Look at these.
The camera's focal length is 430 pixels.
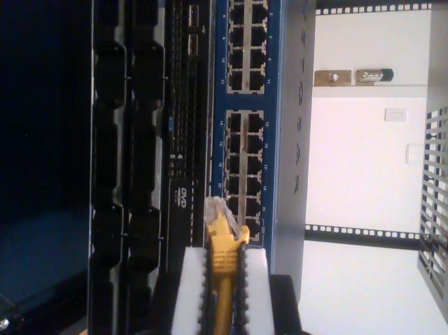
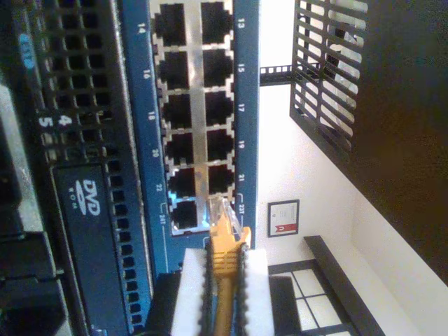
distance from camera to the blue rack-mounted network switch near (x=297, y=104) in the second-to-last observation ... 36.2 centimetres
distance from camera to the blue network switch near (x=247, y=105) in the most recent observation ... 15.2 centimetres
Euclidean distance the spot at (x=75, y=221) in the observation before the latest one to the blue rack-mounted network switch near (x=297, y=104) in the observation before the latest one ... 27.0 centimetres
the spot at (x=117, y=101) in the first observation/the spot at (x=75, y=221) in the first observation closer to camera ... the spot at (x=117, y=101) in the first observation
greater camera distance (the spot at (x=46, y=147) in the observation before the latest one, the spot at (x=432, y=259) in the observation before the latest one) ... the spot at (x=432, y=259) in the observation before the latest one
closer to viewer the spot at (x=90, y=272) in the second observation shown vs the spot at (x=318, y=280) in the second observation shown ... the spot at (x=90, y=272) in the second observation shown
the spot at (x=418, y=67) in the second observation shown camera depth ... 31.0 centimetres
